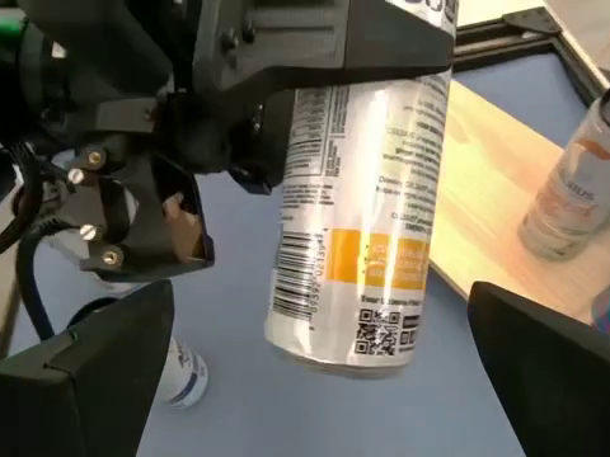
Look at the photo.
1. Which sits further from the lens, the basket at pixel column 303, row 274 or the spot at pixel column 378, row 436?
Not in view.
2. Distance of the spot at pixel column 403, row 76 from the lens? [cm] Digits only.
13.5
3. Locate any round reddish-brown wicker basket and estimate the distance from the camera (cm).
Not visible.
4. How far from the can at pixel column 366, row 229 is the spot at pixel column 422, row 126? [cm] Digits only.
3.9
5. Tell me the distance from the viewpoint to the spot at pixel column 481, row 305. [cm] Digits only.
10.1
